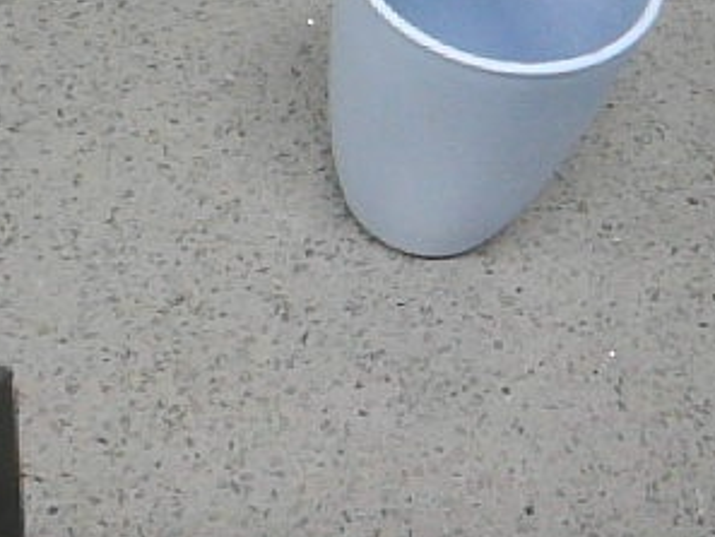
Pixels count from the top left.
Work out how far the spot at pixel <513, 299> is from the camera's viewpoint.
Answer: Approx. 34 centimetres.
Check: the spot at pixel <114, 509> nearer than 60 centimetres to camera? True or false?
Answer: True.
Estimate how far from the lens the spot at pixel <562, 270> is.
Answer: Approx. 35 centimetres.
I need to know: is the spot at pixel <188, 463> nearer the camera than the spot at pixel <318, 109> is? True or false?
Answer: True.
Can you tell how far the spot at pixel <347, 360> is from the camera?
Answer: Approx. 33 centimetres.
